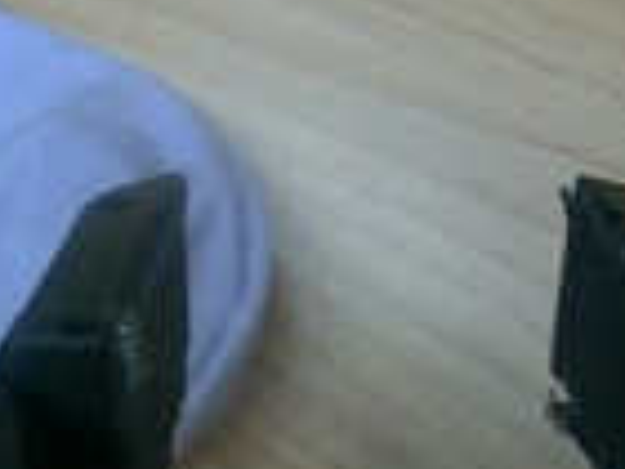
At what distance from the camera does the spot at pixel (310, 457) appear? (Unit: cm)
Answer:
about 14.6 centimeters
At what distance from the camera does the spot at pixel (203, 256) appear? (Unit: cm)
Answer:
about 15.2 centimeters
At what distance from the camera does the spot at pixel (555, 270) appear? (Unit: cm)
Answer:
about 15.3 centimeters
At what distance from the camera does the spot at pixel (270, 408) appear? (Unit: cm)
Answer:
about 15.0 centimeters
At what distance from the camera does the spot at pixel (591, 127) appear? (Unit: cm)
Answer:
about 16.4 centimeters
At what distance from the camera does the spot at pixel (350, 444) appear? (Unit: cm)
Answer:
about 14.6 centimeters
